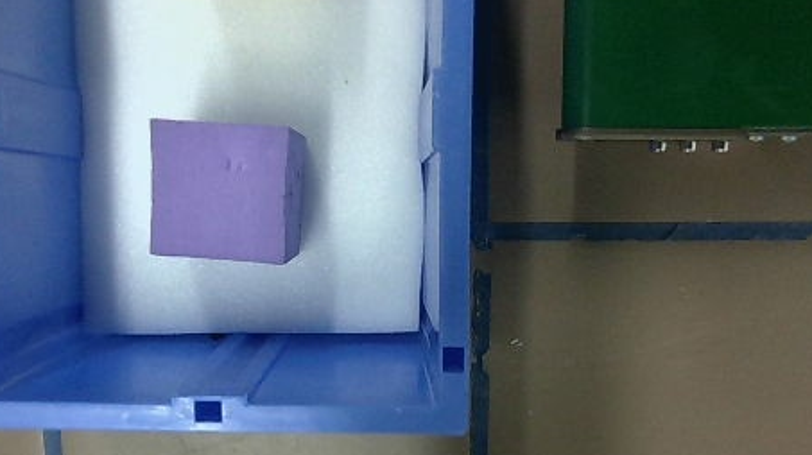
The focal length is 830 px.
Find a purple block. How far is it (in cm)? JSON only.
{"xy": [226, 180], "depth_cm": 36.0}
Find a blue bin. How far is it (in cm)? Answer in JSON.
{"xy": [27, 366], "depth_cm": 36.8}
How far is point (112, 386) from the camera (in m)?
0.356
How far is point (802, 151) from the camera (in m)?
0.440
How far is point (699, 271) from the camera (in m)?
0.449
